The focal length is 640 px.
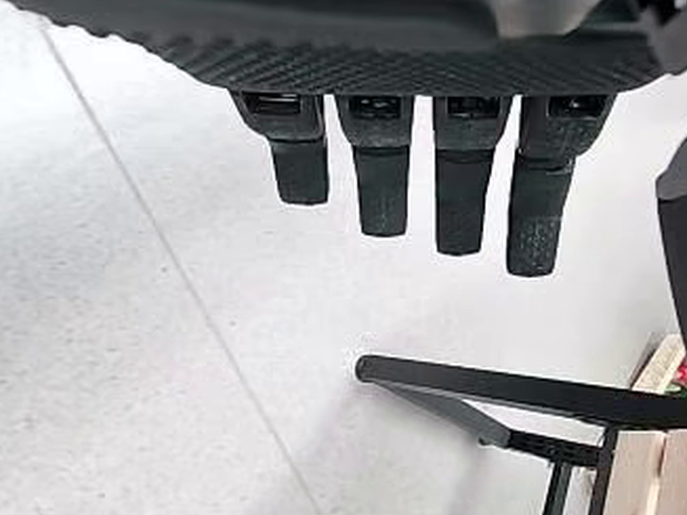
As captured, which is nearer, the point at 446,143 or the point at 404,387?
the point at 446,143

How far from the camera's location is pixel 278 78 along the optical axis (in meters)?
0.091

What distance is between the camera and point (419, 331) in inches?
30.93

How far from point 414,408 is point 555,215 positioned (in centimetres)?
64.5

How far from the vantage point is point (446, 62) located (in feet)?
0.274

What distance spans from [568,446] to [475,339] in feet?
0.612

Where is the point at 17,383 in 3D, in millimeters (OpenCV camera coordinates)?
(-239, 94, 497)

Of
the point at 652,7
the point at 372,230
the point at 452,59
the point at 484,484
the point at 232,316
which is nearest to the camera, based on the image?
the point at 652,7

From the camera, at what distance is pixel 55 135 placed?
0.518m

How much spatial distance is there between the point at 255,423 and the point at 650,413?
1.183 ft

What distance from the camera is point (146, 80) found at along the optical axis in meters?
0.564

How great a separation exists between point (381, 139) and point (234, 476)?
517 mm

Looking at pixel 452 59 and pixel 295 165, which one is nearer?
pixel 452 59

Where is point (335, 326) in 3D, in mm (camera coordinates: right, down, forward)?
(-7, 75, 693)

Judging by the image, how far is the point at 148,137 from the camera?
22.22 inches

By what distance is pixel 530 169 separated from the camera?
0.151 metres

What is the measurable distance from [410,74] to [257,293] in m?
0.555

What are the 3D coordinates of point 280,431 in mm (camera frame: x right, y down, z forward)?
(-61, 176, 642)

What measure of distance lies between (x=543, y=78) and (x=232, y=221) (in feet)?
1.789

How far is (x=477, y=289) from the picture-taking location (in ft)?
2.874

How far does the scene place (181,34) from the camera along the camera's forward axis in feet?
0.226

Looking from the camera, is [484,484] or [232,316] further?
[484,484]

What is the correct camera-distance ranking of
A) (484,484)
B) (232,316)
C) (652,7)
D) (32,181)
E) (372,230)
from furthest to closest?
(484,484) > (232,316) > (32,181) > (372,230) > (652,7)
